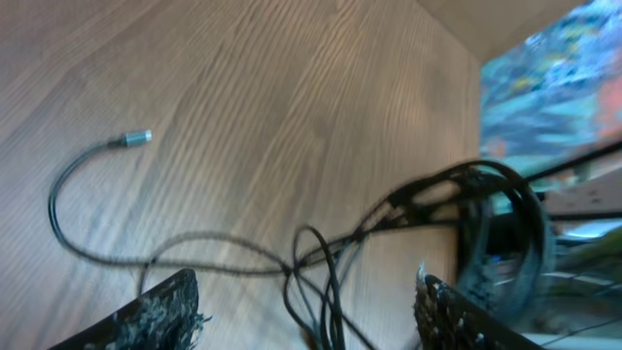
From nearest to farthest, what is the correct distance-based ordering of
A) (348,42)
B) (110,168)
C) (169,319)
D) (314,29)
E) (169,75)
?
(169,319) < (110,168) < (169,75) < (314,29) < (348,42)

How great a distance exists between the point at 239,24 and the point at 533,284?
0.553 m

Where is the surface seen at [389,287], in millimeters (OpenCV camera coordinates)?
(108, 156, 440)

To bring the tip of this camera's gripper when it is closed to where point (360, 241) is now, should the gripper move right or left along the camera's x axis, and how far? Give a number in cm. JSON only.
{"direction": "right", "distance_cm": 6.8}

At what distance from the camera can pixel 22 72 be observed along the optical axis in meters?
0.298

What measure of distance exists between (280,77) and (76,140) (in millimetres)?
268

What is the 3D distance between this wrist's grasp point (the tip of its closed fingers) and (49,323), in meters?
0.274

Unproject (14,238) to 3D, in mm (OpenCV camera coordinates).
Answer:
(-244, 52, 256)

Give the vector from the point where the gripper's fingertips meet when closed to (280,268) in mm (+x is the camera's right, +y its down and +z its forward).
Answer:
(-36, 75, 272)

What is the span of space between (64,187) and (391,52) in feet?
1.927

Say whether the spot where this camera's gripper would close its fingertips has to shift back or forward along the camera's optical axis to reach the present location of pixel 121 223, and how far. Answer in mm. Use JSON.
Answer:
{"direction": "forward", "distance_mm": 204}

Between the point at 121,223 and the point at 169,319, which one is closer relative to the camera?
the point at 169,319

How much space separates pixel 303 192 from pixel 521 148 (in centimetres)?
101.1

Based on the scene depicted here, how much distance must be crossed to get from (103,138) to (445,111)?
0.626 meters

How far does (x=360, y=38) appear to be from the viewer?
602mm

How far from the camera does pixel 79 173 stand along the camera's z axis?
0.966 feet

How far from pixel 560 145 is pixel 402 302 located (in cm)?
96.7

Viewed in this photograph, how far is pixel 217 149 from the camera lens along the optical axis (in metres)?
0.376

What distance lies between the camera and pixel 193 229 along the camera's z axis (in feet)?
1.087

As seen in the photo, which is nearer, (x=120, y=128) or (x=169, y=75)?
(x=120, y=128)

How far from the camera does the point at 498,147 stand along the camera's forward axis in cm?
111.8

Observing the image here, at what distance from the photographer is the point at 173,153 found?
0.346 m

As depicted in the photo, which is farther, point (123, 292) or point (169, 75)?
point (169, 75)

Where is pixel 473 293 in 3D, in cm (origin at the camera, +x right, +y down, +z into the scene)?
(25.7, 18.7, 49.8)

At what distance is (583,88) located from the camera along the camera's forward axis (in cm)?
87.1

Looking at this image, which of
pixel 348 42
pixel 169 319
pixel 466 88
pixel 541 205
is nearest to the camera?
pixel 169 319

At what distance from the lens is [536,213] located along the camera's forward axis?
409mm
